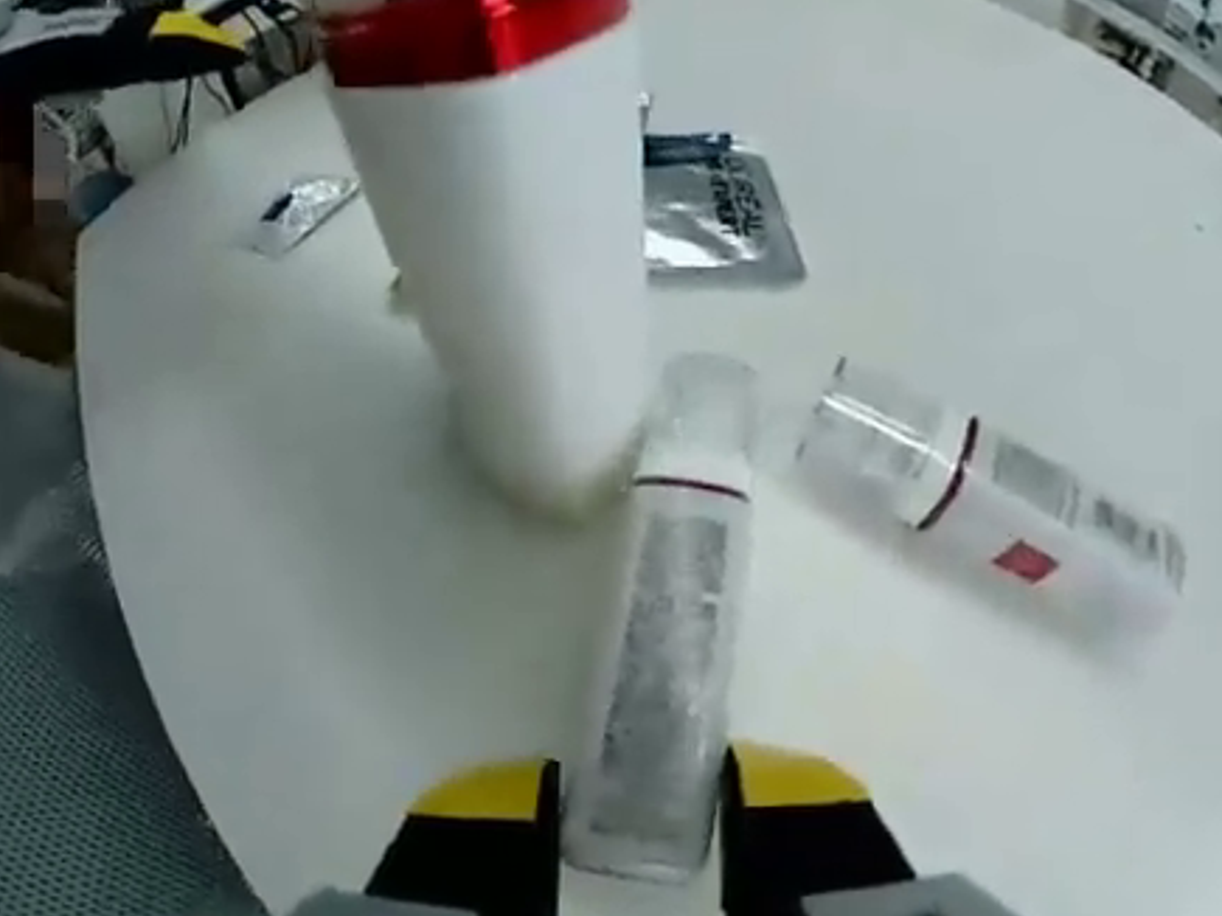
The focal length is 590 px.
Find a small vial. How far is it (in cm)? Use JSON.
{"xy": [639, 813], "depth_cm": 9.4}
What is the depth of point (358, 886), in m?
0.112
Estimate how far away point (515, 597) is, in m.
0.151
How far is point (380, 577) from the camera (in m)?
0.154
